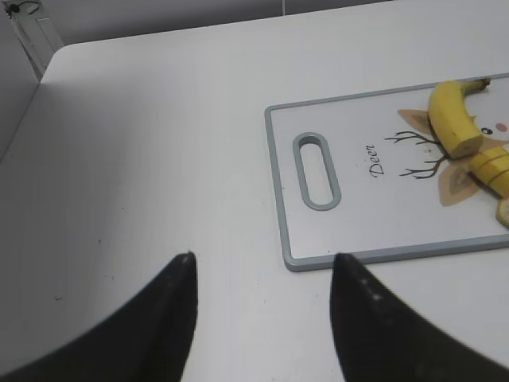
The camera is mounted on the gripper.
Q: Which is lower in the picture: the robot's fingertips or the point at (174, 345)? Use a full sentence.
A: The point at (174, 345) is lower in the picture.
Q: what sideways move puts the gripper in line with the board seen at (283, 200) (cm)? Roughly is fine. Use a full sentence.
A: The lateral move that lines the hand up with the board seen at (283, 200) is 2 cm to the right.
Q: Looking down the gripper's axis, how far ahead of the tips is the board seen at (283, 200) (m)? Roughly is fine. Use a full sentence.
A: The approach depth from the fingertips to the board seen at (283, 200) is about 0.27 m.
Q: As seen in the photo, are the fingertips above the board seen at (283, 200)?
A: No.
